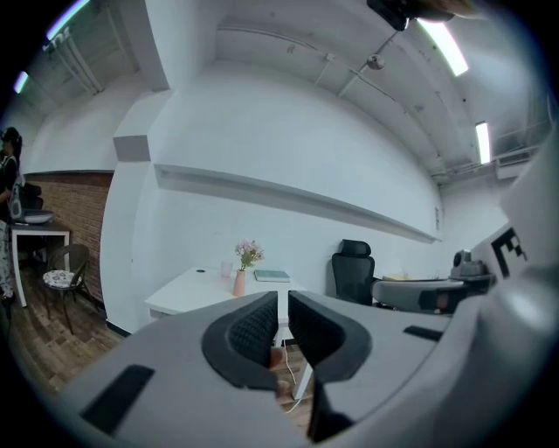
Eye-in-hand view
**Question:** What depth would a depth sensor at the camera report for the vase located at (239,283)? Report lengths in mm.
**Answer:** Around 600 mm

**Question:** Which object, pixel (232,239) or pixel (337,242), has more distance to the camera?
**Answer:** Pixel (337,242)

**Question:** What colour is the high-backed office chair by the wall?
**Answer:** Black

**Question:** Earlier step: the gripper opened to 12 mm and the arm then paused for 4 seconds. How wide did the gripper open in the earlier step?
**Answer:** 12 mm

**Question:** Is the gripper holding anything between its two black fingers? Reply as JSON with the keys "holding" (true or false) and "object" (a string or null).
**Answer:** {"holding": false, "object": null}

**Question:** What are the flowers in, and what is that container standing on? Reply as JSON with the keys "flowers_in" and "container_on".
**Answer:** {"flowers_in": "vase", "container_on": "white table"}

